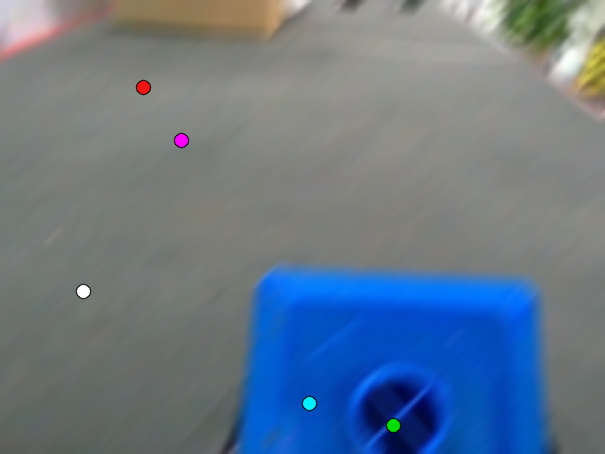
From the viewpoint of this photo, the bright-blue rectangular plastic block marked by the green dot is 2.8 inches away.
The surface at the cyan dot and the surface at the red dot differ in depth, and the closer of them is the surface at the cyan dot.
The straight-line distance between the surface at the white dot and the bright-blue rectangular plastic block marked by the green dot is 18.3 inches.
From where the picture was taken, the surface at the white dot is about 19.1 inches away.
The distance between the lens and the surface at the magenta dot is 32.9 inches.
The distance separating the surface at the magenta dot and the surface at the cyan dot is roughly 31.5 inches.
